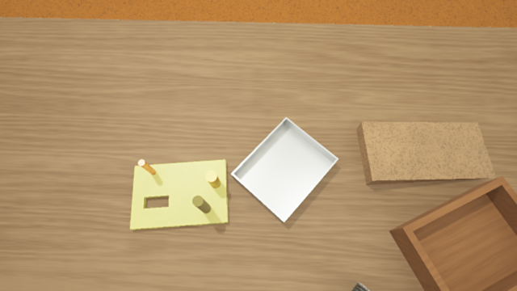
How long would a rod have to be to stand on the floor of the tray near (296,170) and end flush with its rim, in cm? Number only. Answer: 2.0
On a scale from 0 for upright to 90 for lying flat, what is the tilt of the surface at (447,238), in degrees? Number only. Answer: 90
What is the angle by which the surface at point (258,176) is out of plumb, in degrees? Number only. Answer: 90
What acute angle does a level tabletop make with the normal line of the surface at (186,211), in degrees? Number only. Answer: 90
